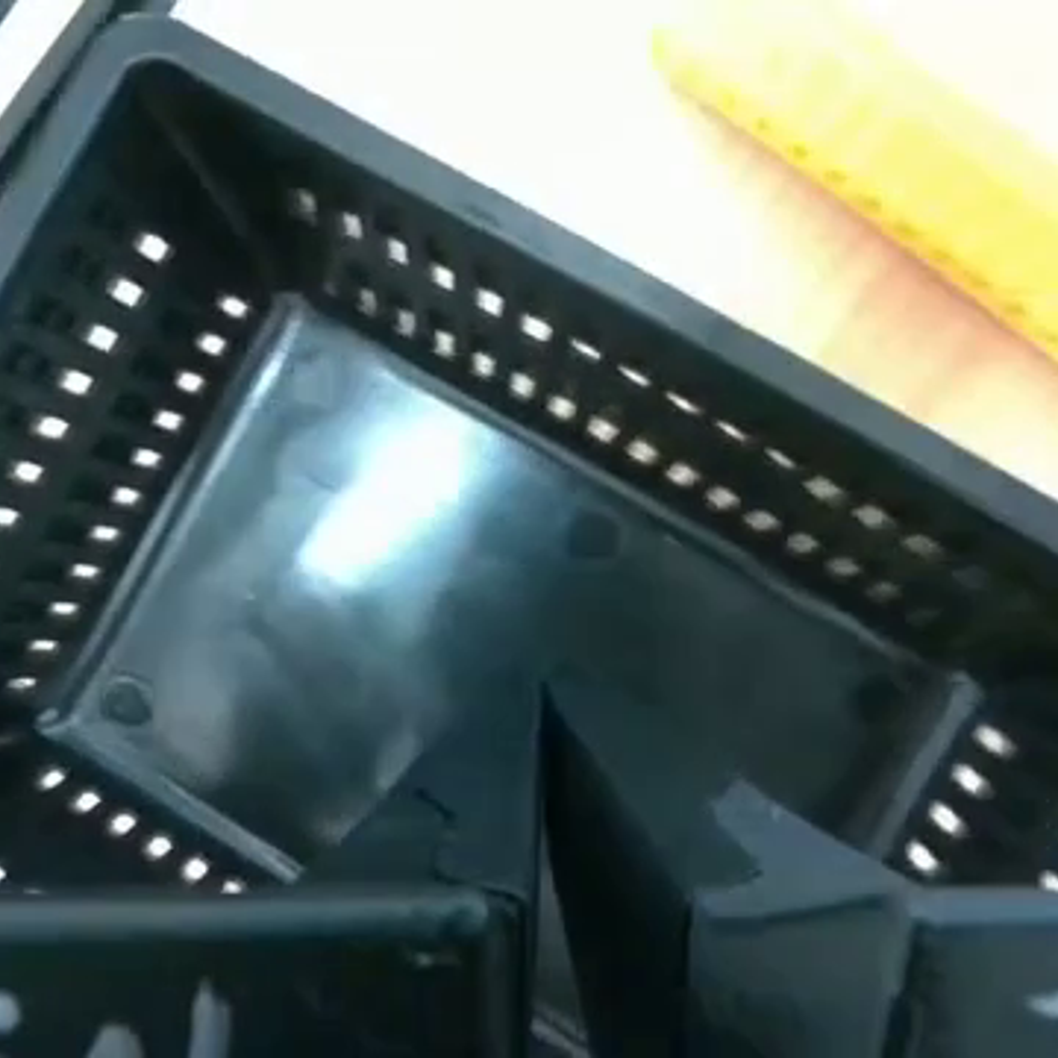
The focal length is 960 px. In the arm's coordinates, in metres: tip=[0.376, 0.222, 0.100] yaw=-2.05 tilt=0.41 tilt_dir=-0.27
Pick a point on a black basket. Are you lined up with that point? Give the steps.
Black basket: pixel (333, 465)
Going straight down, the gripper lands at: (534, 651)
Error right in the image ≈ -0.044 m
Error up in the image ≈ 0.041 m
Image right, in the arm's axes = (cos(yaw), sin(yaw)) = (cos(-2.05), sin(-2.05)) = (-0.461, -0.887)
Image up, in the arm's axes = (-sin(yaw), cos(yaw)) = (0.887, -0.461)
Move = error right × image right + error up × image up = -0.044 × (-0.461, -0.887) + 0.041 × (0.887, -0.461) = (0.057, 0.020) m
New position = tip + move = (0.376, 0.222) + (0.057, 0.020) = (0.433, 0.242) m
Distance to move = √(0.057² + 0.020²) = 0.060 m
Lined up (within 0.02 m)? 0.060 ≥ 0.02, so no
